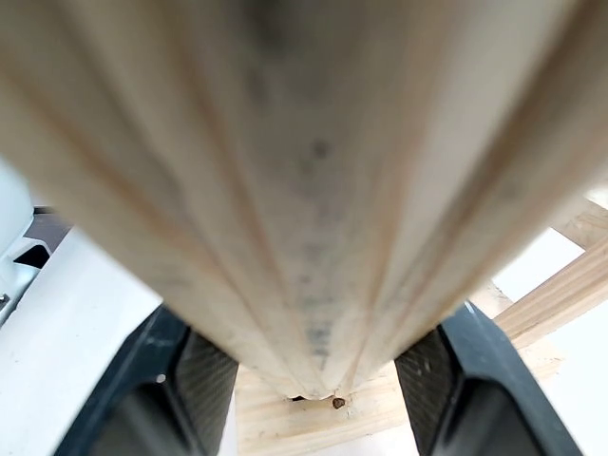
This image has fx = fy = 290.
Operator: Which is the far one, the surface at (x=465, y=50) or the surface at (x=15, y=313)?
(A) the surface at (x=465, y=50)
(B) the surface at (x=15, y=313)
Robot: B
Operator: Compute the depth of the surface at (x=115, y=110) in camera coordinates.
(A) 6.1 cm
(B) 1.8 cm
(C) 3.3 cm
Robot: C
Operator: Need to know if the surface at (x=481, y=213) is further from the camera than the surface at (x=49, y=299).
(A) No
(B) Yes
Robot: A
Operator: Tell me the distance between the camera and the surface at (x=248, y=174).
(A) 3.8 cm
(B) 1.9 cm
(C) 7.6 cm
(D) 0.9 cm
Robot: A
Operator: Estimate the distance between the camera and the surface at (x=22, y=274).
(A) 13.7 cm
(B) 26.7 cm
Robot: B
Operator: If I drew a straight line from the surface at (x=49, y=299) to the surface at (x=115, y=110), how long would it be?
(A) 18.5 cm
(B) 11.1 cm
(C) 30.7 cm
(D) 51.0 cm
Robot: C
